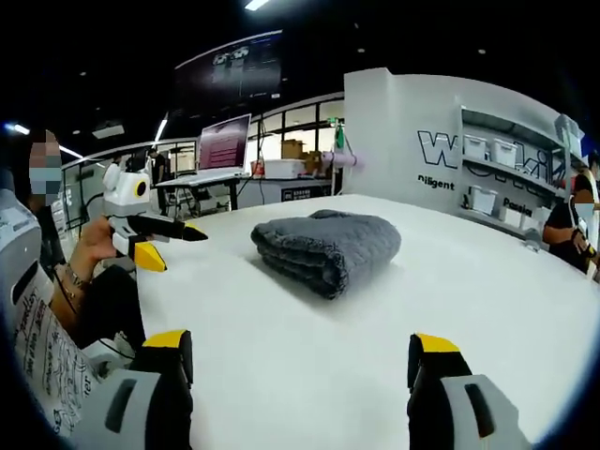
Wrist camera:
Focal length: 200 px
How far is the spot at (374,345) from me, looking through this camera? A rough figure will do. Spell it out.
Answer: seventeen centimetres
how far away is the spot at (329,224) from the camera in this shot
A rough figure will do. Spell it out.
Answer: twenty-five centimetres
Now determine: the spot at (178,276) or the spot at (429,173), which is farther from the camera?
Answer: the spot at (429,173)
Given the spot at (402,134) and the spot at (235,128), return the one farther from the camera.
Answer: the spot at (402,134)
Estimate the distance between the camera and the spot at (376,154). A rough figure will do. Spell it out.
Answer: two hundred thirty-seven centimetres
how far the spot at (376,154) from the spot at (329,224)
A rough figure will do. Spell it out.
Answer: two hundred sixty-two centimetres
